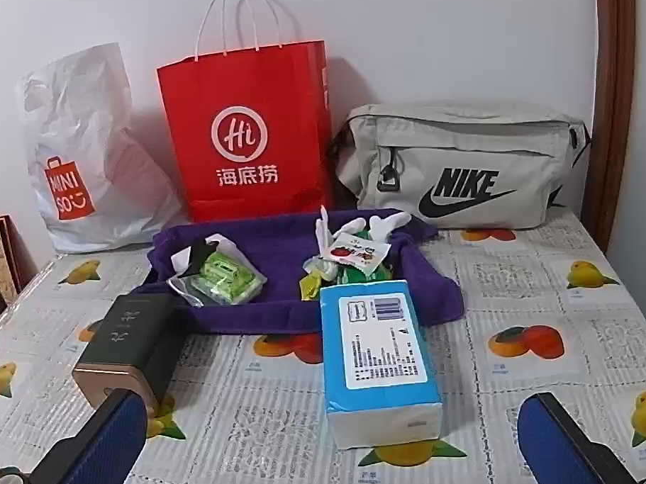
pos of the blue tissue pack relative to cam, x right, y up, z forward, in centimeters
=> (3.6, -9.5, 32.6)
